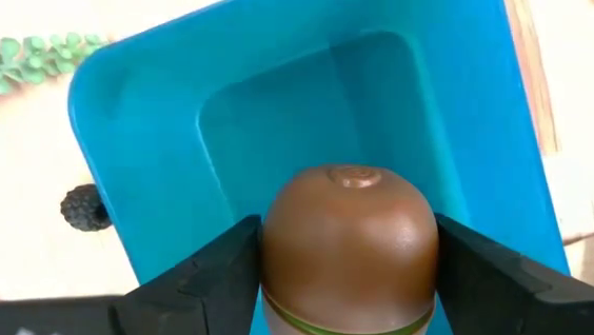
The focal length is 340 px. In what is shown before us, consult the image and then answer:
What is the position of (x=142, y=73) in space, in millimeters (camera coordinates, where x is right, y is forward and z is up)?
(-52, 117, 32)

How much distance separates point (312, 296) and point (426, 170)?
10.0cm

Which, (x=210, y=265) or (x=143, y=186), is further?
(x=143, y=186)

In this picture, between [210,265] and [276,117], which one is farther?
[276,117]

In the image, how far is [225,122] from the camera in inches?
6.51

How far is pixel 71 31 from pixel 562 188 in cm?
24.5

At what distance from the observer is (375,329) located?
0.08 m

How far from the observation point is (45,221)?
187 millimetres

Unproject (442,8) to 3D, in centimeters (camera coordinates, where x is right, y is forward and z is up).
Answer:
(4.7, 10.8, 5.1)

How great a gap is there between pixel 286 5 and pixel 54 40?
127 millimetres

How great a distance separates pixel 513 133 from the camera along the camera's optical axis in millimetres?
96

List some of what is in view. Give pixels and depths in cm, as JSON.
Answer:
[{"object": "teal-blue plastic tupperware", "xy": [290, 98], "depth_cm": 16.0}, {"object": "brown round toy fruit", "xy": [349, 257], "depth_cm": 7.8}]

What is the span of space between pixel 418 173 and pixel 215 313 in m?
0.12

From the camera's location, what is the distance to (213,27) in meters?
0.10

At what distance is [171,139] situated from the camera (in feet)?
0.48

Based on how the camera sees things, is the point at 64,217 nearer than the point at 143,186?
No

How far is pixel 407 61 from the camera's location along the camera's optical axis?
0.493 feet

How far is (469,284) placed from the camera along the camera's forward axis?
0.08 m
